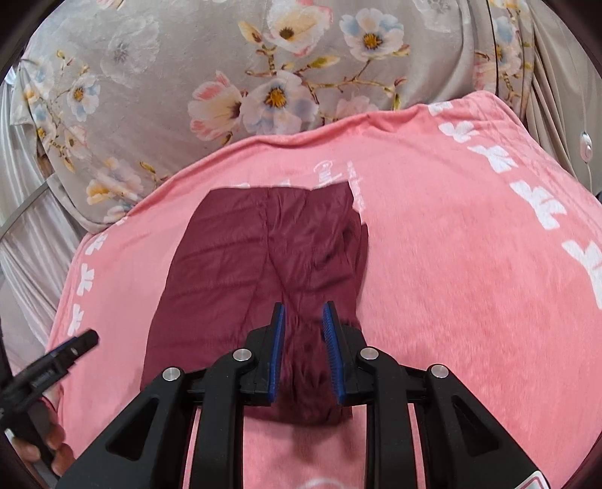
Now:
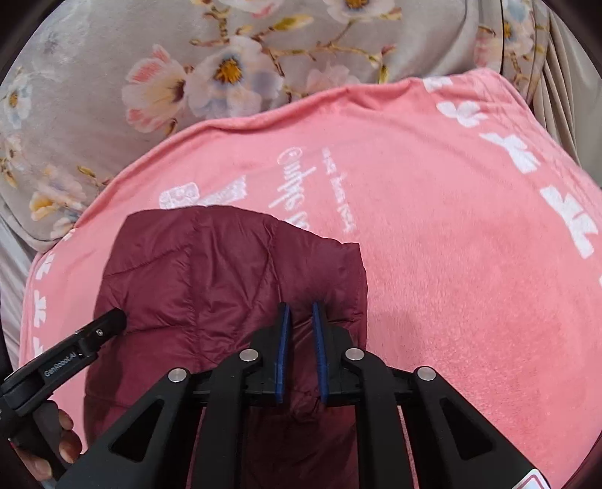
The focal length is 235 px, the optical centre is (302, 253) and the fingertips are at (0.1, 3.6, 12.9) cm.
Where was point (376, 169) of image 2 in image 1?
[383, 174]
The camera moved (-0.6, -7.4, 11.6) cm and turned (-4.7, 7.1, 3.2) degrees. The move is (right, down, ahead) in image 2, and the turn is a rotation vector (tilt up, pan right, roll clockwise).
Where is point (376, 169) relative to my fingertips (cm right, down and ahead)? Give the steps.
In image 1: (383, 174)
Lens distortion: too large to triangulate
Depth ≈ 27.8 cm
Right of the camera ≈ 9.6 cm
Down from the camera ≈ -10.8 cm
From the fingertips = (right, down, depth) − fingertips = (9.6, -10.8, 27.8) − (0.1, 3.6, 12.9) = (9.5, -14.4, 14.9) cm
If I closed now, would that point be between the fingertips? no
